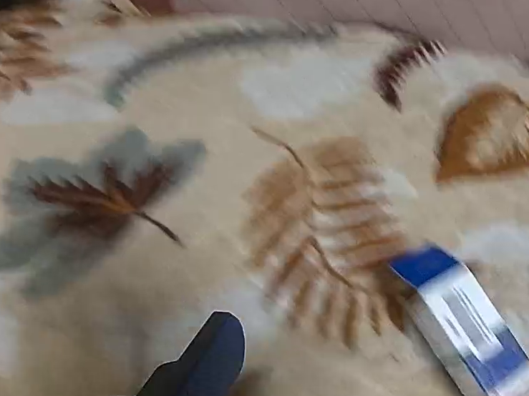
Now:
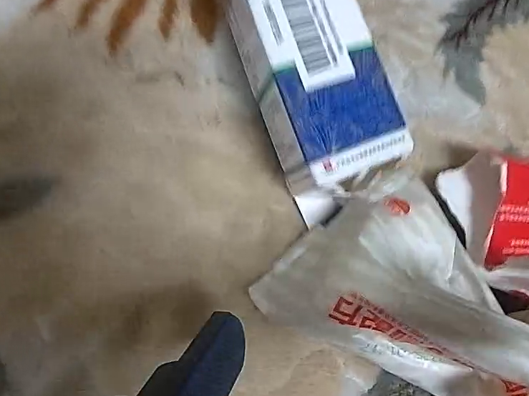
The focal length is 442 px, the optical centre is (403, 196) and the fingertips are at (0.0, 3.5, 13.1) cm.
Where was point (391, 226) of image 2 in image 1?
out of view
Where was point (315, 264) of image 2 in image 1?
out of view
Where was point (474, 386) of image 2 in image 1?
out of view
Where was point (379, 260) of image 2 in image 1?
out of view
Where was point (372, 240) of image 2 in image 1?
out of view
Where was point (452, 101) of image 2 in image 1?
out of view
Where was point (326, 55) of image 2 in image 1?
[483, 337]
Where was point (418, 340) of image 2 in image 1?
out of view
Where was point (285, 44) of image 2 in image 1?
[462, 338]
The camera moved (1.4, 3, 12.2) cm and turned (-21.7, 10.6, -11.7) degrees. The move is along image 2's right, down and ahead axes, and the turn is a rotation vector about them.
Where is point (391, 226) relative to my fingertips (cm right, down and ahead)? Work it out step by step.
In image 1: out of view, so can't triangulate
Depth ≈ 14.1 cm
Right of the camera = (x - centre x) * depth / focal length = (391 - 403) * 14.1 / 442 = -0.4 cm
Down from the camera = (y - centre y) * depth / focal length = (226 - 196) * 14.1 / 442 = 1.0 cm
From the fingertips = (right, down, depth) - fingertips = (-0.4, 1.0, 14.1) - (0.0, 3.5, 13.1) = (-0.4, -2.5, 1.0) cm
Between the fingers? no
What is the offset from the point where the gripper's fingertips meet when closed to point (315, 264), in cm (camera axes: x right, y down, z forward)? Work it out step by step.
In image 1: out of view, so can't triangulate
Depth ≈ 13.6 cm
Right of the camera = (x - centre x) * depth / focal length = (315 - 403) * 13.6 / 442 = -2.7 cm
Down from the camera = (y - centre y) * depth / focal length = (264 - 196) * 13.6 / 442 = 2.1 cm
From the fingertips = (right, down, depth) - fingertips = (-2.7, 2.1, 13.6) - (0.0, 3.5, 13.1) = (-2.7, -1.4, 0.5) cm
Between the fingers? maybe
